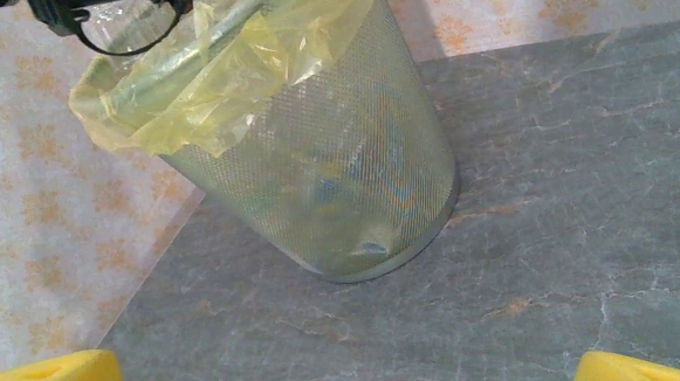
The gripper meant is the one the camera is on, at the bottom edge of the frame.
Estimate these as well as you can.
forward gripper travel left to the bin located at 330,158 = 24.3cm
the bin located at 330,158 lateral offset from the jaws = left: 1.2cm
